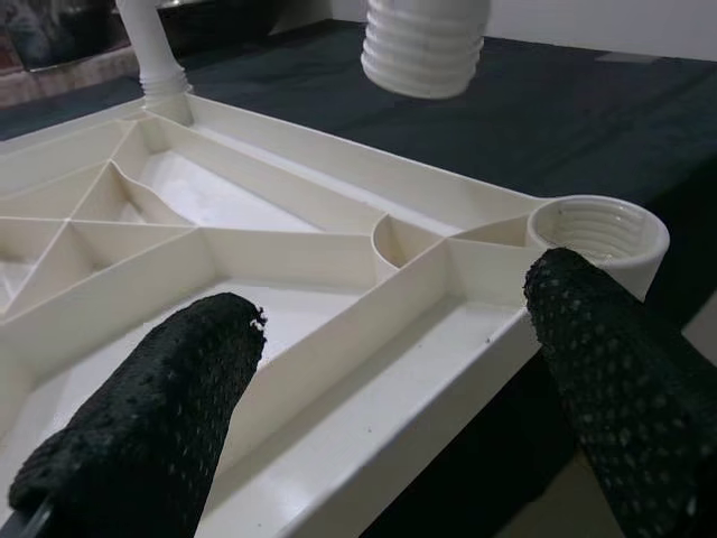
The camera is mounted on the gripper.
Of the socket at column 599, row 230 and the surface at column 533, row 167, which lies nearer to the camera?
the socket at column 599, row 230
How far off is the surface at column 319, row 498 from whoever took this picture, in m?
around 0.116 meters
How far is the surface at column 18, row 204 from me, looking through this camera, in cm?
around 32.9 centimeters
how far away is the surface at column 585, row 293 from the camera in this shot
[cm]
around 8.0 centimeters
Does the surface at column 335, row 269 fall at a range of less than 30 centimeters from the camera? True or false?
true
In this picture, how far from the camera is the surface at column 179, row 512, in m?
around 0.065 meters
